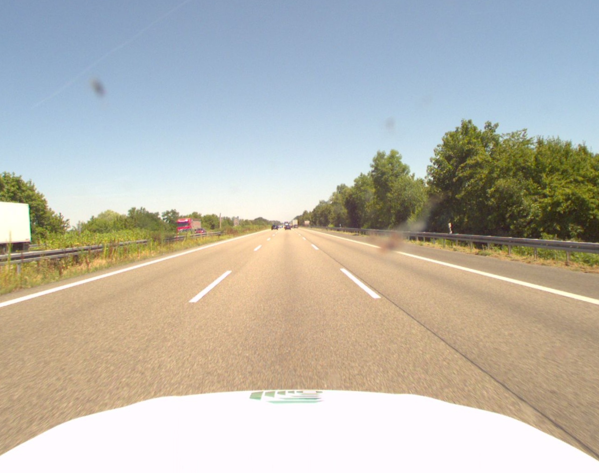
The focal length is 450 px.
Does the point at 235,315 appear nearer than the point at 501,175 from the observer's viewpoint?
Yes

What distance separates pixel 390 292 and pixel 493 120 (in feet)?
98.3

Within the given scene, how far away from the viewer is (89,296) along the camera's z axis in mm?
9782

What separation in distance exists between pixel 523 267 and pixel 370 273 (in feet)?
16.7

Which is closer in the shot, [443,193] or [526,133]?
[526,133]

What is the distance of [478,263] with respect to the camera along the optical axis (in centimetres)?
1616

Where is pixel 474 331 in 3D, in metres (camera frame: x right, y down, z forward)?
(2.33, 1.27, 6.26)

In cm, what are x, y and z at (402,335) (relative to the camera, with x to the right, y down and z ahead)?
(135, 130, 613)

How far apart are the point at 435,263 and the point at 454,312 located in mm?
9213

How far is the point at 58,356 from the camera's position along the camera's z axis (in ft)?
17.2

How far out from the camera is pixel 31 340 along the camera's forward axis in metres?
6.02

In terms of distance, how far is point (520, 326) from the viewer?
21.5ft

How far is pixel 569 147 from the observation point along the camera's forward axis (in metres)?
25.0

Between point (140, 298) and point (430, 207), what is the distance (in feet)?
119

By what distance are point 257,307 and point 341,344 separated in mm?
2861

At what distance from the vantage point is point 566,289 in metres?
9.92

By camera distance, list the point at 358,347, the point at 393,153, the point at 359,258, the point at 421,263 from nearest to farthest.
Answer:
the point at 358,347 < the point at 421,263 < the point at 359,258 < the point at 393,153

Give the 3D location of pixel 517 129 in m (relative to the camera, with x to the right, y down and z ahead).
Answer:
(16.76, -8.18, 35.46)

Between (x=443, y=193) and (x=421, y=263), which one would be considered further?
(x=443, y=193)

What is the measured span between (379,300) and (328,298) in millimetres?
1099

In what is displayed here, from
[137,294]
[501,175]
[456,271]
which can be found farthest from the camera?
[501,175]

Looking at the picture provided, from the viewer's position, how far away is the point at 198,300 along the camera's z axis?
29.7 ft

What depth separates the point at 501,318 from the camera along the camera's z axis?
23.2 feet
